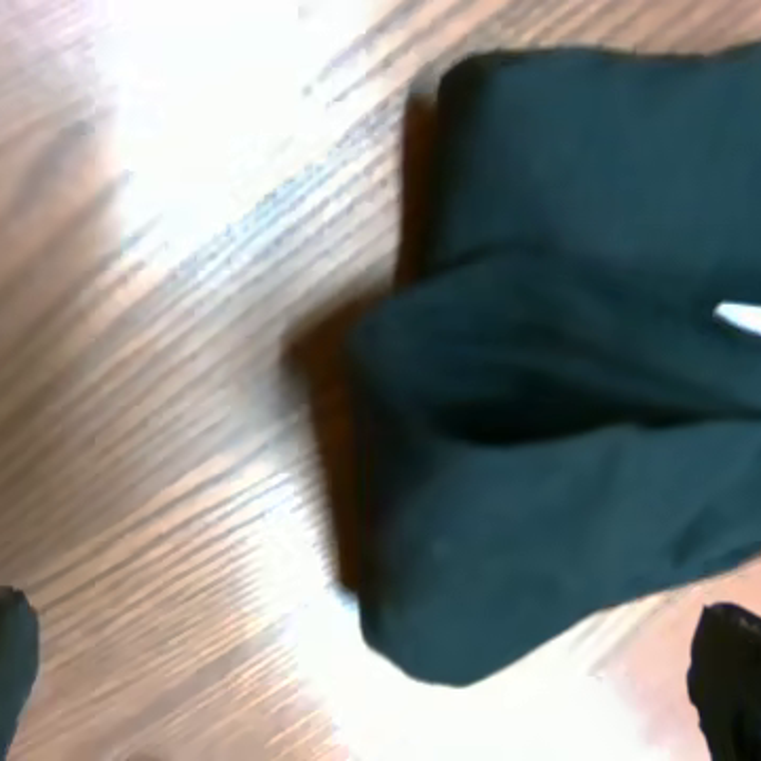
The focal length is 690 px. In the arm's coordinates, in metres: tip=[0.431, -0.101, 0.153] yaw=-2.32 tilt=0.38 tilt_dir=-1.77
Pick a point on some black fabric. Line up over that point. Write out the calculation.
Black fabric: pixel (531, 337)
Where the gripper would land: (219, 364)
Error right in the image ≈ 0.101 m
Error up in the image ≈ 0.012 m
Image right, in the arm's axes = (cos(yaw), sin(yaw)) = (cos(-2.32), sin(-2.32)) = (-0.681, -0.732)
Image up, in the arm's axes = (-sin(yaw), cos(yaw)) = (0.732, -0.681)
Move = error right * image right + error up * image up = 0.101 * (-0.681, -0.732) + 0.012 * (0.732, -0.681) = (-0.060, -0.082) m
Target = tip + move = (0.431, -0.101) + (-0.060, -0.082) = (0.371, -0.183) m
Distance to move = sqrt((-0.060)^2 + (-0.082)^2) = 0.102 m
Lined up before the move (within 0.02 m)? 0.102 >= 0.02, so no
